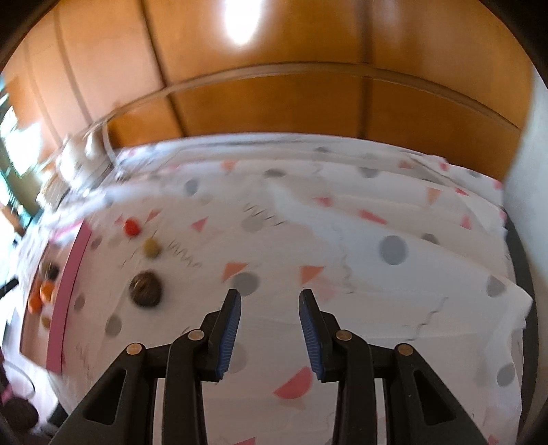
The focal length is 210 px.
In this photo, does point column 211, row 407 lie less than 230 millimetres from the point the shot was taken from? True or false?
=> True.
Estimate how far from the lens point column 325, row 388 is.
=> Roughly 148 millimetres.
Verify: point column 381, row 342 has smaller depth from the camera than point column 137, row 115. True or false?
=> True.
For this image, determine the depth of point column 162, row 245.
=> Roughly 276 millimetres.
